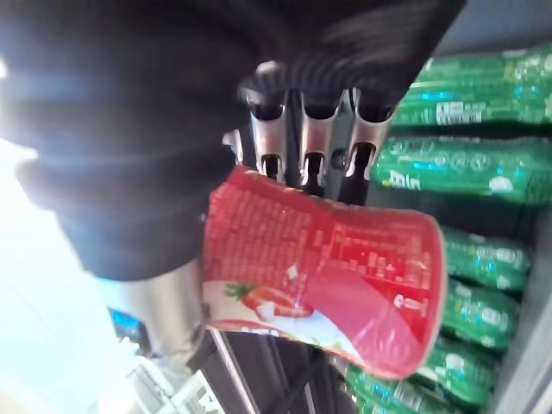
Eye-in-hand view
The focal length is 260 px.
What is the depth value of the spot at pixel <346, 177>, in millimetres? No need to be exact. Close to 139 mm.
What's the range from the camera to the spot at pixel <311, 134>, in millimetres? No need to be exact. The camera is 128 mm from the spot at pixel <311, 134>.
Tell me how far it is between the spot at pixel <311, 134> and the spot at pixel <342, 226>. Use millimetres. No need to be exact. Around 58 mm.
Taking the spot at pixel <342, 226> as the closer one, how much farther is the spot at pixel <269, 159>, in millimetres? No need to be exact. The gap is 55 mm.
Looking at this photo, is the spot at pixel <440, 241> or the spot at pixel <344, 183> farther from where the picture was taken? The spot at pixel <344, 183>, it's more distant.
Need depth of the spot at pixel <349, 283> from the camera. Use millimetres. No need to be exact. 83 mm or so.
